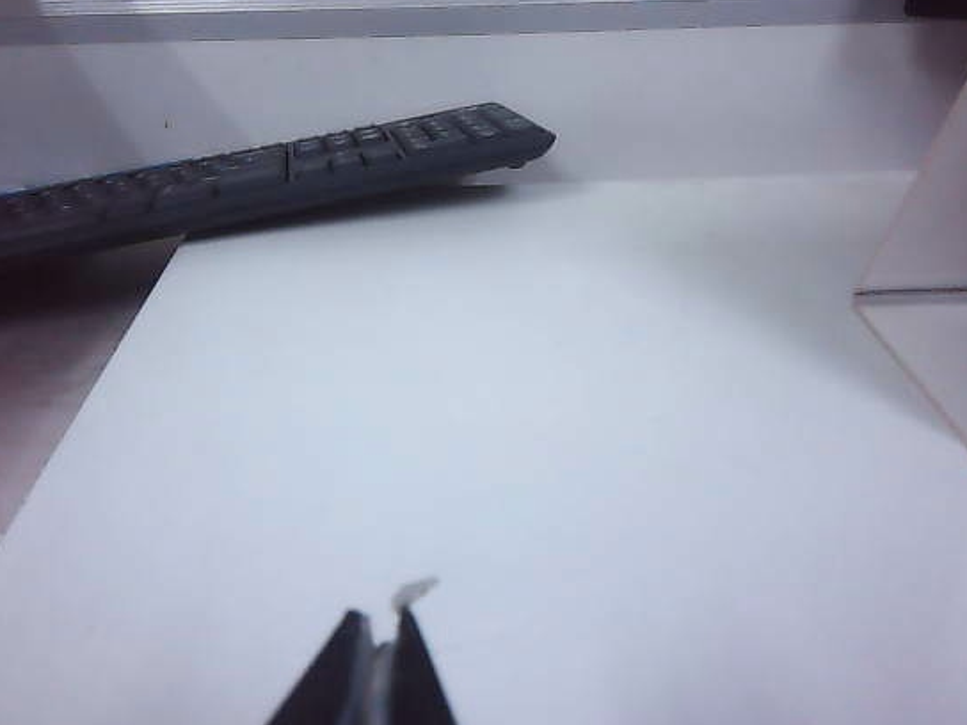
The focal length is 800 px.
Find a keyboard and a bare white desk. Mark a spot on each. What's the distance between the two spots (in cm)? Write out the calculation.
Keyboard: pixel (219, 191), depth ≈ 43.1 cm
Bare white desk: pixel (503, 420), depth ≈ 29.9 cm
Gap in the image plane ≈ 17.9 cm
Depth gap = 43.1 − 29.9 = 13.2 cm
Straight-line distance = √(gap in the image plane² + depth gap²) = √(17.9² + 13.2²) = 22.2 cm
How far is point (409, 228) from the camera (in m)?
0.451
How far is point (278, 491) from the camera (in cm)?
26.8
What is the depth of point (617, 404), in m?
0.306
